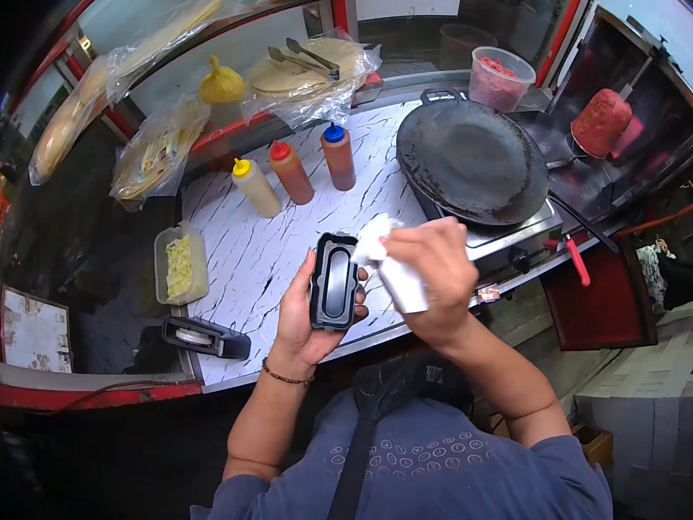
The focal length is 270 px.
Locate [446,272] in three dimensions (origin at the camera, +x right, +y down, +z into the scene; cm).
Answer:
(8.0, 1.0, 20.4)

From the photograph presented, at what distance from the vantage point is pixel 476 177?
0.46 meters

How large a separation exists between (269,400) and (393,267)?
0.23 m

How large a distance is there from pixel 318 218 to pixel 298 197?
74 mm

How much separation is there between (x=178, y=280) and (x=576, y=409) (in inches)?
91.74

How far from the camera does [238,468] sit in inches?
11.17

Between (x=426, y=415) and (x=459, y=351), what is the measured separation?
0.14 metres

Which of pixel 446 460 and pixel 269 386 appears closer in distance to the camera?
pixel 446 460

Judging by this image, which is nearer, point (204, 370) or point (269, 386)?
point (269, 386)

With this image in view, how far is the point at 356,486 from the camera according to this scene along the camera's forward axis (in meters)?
0.20

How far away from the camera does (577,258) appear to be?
476mm

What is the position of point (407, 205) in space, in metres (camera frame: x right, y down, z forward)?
(0.145, -0.131, 0.623)

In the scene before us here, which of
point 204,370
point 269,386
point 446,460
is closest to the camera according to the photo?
point 446,460

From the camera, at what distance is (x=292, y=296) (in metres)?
0.29

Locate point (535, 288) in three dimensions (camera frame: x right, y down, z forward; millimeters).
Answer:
(1226, 182, 1416)

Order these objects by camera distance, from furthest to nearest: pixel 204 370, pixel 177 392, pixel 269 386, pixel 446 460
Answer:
pixel 204 370, pixel 177 392, pixel 269 386, pixel 446 460

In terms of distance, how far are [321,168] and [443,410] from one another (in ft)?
2.02

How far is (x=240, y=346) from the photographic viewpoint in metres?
0.56

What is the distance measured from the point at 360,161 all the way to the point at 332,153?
17.4 cm

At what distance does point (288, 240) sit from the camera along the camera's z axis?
0.63 m

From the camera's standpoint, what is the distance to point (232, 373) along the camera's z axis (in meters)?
0.55

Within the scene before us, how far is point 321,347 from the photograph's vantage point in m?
0.30
